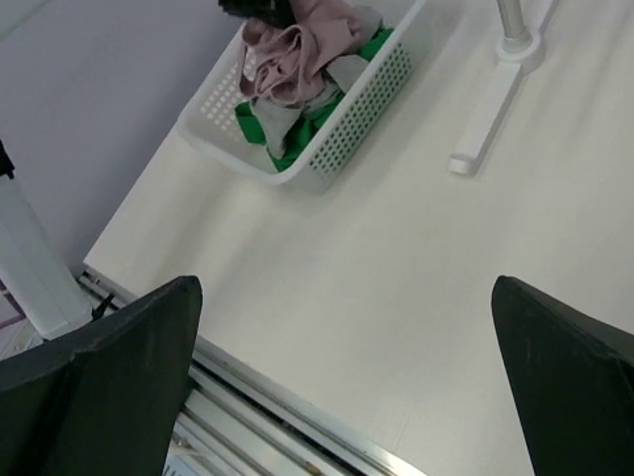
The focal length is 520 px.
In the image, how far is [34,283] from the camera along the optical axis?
0.531 m

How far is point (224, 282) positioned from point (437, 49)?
17.14 inches

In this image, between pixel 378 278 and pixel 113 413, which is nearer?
pixel 113 413

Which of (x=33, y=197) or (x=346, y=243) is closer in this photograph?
(x=346, y=243)

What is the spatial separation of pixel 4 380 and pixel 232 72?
73.9 centimetres

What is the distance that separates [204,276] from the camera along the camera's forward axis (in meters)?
0.726

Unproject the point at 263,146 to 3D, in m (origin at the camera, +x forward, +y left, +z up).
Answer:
(0.779, 0.079, 0.138)

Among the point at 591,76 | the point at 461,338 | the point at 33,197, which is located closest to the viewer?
the point at 461,338

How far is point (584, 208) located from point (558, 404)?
46.3cm

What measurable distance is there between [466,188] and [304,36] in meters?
0.265

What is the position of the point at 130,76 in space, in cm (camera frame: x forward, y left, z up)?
(90.4, 32.3, 28.0)

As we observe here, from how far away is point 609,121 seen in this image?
53.0 centimetres

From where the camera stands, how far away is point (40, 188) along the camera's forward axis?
2.782 feet

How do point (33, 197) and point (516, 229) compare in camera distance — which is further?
point (33, 197)

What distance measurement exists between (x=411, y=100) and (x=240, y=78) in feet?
0.771

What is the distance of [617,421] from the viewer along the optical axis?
0.080 m

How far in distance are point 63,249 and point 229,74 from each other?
16.69 inches

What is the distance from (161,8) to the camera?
0.908 metres

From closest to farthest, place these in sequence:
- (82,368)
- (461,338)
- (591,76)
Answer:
(82,368) → (461,338) → (591,76)

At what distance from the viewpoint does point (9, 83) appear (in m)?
0.771

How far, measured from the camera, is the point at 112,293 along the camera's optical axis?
0.818 m

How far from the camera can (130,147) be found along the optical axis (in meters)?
0.945

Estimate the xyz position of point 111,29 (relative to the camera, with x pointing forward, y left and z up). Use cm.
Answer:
(85.6, 33.9, 34.4)
